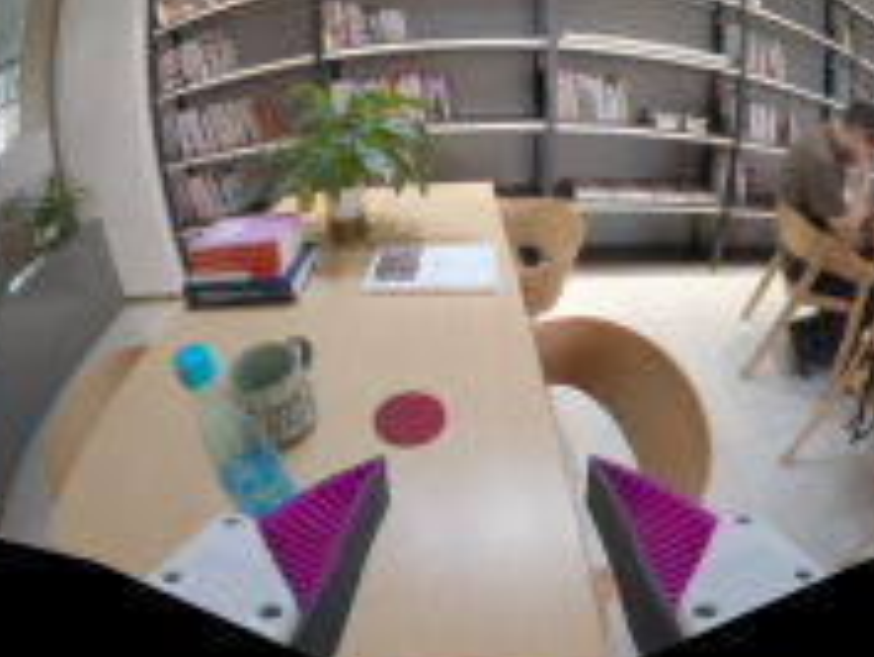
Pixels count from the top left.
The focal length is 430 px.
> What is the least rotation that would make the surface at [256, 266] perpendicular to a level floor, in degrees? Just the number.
9
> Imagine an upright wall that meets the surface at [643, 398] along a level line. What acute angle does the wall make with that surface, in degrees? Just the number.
16
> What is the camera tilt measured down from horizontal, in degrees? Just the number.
35
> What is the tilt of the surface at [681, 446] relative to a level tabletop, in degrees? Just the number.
67
